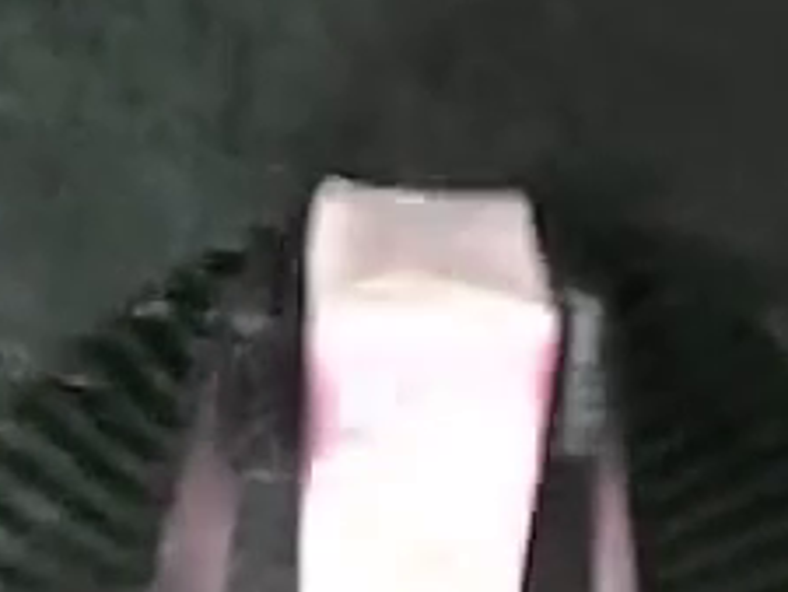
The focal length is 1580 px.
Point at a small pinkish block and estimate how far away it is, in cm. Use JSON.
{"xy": [432, 320], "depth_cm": 11.5}
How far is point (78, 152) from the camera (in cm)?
12.4
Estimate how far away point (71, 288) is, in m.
0.133
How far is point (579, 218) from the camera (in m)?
0.121
